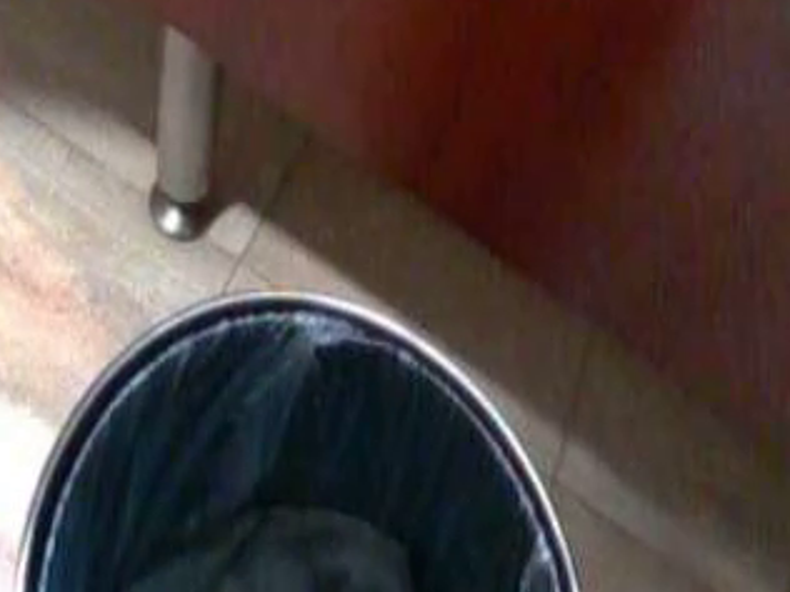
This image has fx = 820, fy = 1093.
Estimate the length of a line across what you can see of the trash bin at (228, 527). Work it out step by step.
Physical size: about 22.2 cm
Opposite edges: (31, 517), (563, 544)
Size in the image = sqrt((563 - 31)^2 + (544 - 517)^2) = 533 px
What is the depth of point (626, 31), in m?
0.404
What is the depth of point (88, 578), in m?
0.383
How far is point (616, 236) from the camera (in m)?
0.481
